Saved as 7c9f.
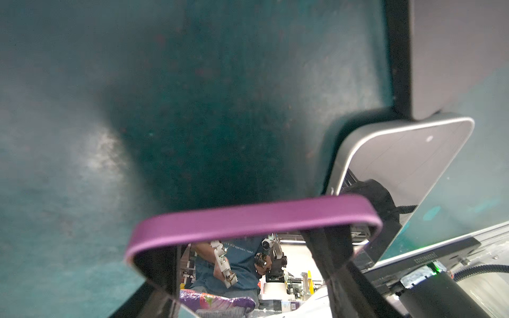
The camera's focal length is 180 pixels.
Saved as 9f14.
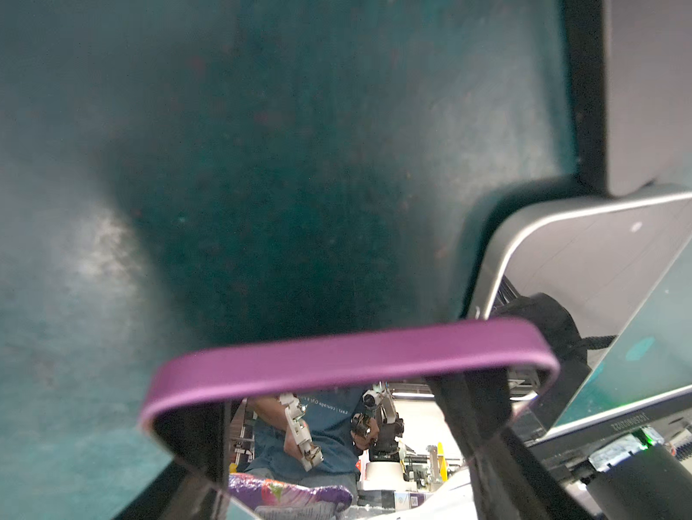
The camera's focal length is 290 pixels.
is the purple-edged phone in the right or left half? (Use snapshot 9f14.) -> Left.
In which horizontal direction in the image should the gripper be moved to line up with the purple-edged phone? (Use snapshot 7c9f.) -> Left.
